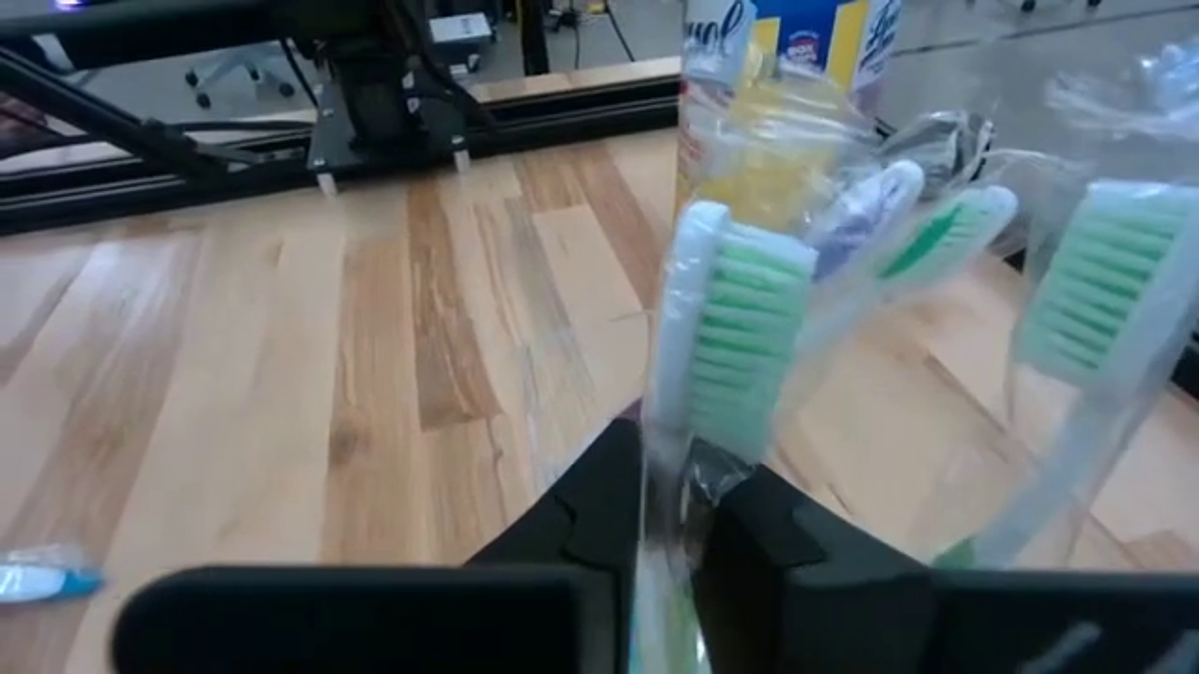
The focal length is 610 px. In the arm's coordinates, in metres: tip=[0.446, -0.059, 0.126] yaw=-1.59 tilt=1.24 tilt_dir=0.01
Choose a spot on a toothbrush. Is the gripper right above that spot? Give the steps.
Toothbrush: at (1110, 311)
Spot straight below the gripper: (658, 441)
Error right in the image ≈ 0.062 m
Error up in the image ≈ -0.005 m (measured in the arm's xy plane; from this camera angle, the point appears above the landing spot)
Image right, in the arm's axes = (cos(yaw), sin(yaw)) = (cos(-1.59), sin(-1.59)) = (-0.019, -1.000)
Image up, in the arm's axes = (-sin(yaw), cos(yaw)) = (1.000, -0.019)
Move = error right × image right + error up × image up = 0.062 × (-0.019, -1.000) + (-0.005) × (1.000, -0.019) = (-0.006, -0.062) m
Goal = tip + move = (0.446, -0.059) + (-0.006, -0.062) = (0.440, -0.121) m
Length of the move = √((-0.006)² + (-0.062)²) = 0.062 m
Lined up (within 0.02 m)? 0.062 ≥ 0.02, so no
